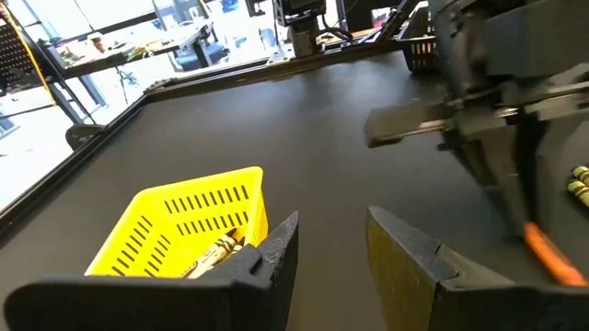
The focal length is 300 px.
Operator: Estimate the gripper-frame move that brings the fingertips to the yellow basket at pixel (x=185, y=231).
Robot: Left by 111 millimeters; down by 88 millimeters; forward by 134 millimeters.
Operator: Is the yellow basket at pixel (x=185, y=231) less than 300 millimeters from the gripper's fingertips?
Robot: Yes.
